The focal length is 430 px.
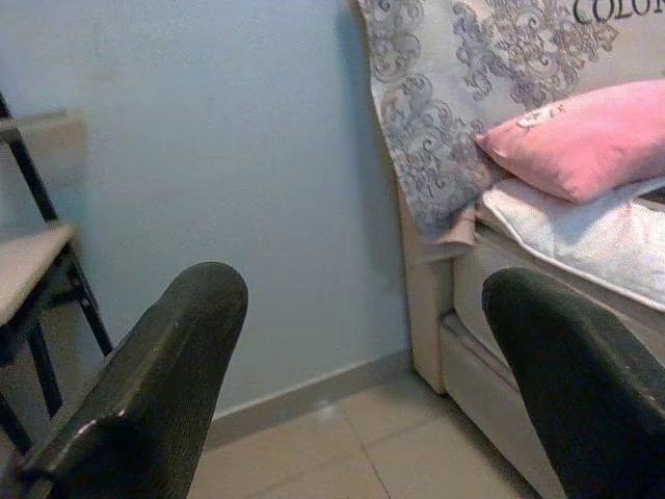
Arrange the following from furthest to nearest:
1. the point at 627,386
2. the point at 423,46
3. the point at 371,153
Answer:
the point at 371,153 → the point at 423,46 → the point at 627,386

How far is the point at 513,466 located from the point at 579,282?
1.690ft

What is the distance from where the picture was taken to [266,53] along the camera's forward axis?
83.9 cm

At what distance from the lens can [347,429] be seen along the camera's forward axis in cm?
110.9

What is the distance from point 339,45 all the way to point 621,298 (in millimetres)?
692

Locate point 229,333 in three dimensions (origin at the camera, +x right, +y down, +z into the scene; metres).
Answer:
(-0.023, 0.017, 0.090)

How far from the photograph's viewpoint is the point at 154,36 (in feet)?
2.53

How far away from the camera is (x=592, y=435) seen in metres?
0.07

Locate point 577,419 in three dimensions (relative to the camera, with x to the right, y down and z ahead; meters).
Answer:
(0.040, 0.028, 0.071)

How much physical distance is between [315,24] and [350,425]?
958mm

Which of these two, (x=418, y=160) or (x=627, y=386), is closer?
(x=627, y=386)

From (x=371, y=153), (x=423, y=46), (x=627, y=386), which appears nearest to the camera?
(x=627, y=386)

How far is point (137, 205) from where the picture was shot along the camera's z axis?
0.85 m

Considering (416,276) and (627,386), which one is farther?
(416,276)

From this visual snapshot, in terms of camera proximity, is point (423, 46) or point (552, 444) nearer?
point (552, 444)

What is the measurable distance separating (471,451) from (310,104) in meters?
0.86

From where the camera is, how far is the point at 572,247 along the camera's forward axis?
66.6cm

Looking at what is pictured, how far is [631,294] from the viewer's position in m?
0.57

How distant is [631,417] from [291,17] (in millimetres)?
920

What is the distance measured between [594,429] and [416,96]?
0.82 meters

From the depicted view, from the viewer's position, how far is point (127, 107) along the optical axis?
2.601 feet

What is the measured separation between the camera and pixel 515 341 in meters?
0.09

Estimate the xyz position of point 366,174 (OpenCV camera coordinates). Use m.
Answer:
(0.070, -0.180, 0.993)
